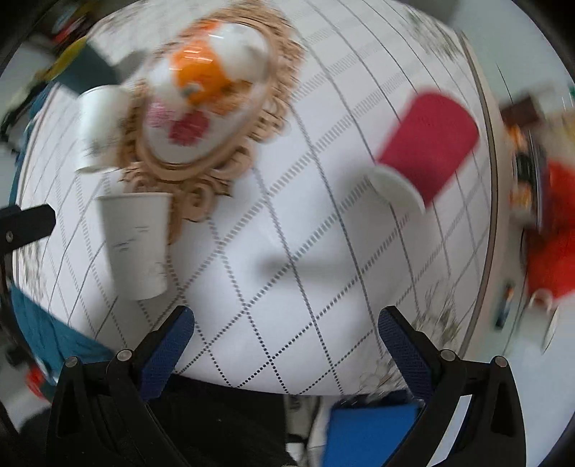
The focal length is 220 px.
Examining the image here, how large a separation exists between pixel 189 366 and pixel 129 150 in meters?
0.26

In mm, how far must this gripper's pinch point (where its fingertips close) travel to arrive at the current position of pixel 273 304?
88

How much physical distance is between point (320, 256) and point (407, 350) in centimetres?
14.2

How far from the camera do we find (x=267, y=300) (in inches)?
8.34

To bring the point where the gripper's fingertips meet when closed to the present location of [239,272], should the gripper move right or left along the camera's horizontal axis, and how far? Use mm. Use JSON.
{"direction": "left", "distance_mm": 46}

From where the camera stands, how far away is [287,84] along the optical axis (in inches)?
7.64

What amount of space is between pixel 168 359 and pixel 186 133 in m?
0.21

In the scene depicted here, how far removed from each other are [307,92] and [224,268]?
0.668ft

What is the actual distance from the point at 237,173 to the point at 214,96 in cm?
9.3

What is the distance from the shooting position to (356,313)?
21.8 cm

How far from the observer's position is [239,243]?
0.674ft

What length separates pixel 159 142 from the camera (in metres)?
0.19

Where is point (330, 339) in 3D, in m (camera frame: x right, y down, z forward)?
(0.048, 0.102, 0.219)

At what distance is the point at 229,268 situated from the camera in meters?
0.21

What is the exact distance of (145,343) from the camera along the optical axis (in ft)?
0.23

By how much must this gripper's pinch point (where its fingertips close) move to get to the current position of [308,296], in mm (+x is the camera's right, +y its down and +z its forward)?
(21, 14, 84)

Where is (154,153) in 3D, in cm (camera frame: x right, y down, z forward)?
(-14.2, -9.9, 19.4)

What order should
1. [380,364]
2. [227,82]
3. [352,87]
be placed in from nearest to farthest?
[227,82]
[352,87]
[380,364]

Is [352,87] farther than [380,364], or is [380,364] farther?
[380,364]

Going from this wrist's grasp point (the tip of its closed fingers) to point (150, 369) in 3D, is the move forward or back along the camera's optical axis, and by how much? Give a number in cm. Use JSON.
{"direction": "back", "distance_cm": 6.9}

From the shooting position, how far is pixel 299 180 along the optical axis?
8.01 inches

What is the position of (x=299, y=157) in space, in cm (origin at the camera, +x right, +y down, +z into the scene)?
(1.3, -8.4, 20.1)

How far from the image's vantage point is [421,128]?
0.447ft

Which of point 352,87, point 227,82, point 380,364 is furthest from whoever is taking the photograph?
point 380,364

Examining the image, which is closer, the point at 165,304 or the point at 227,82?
the point at 227,82

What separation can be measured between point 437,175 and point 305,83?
0.544 feet
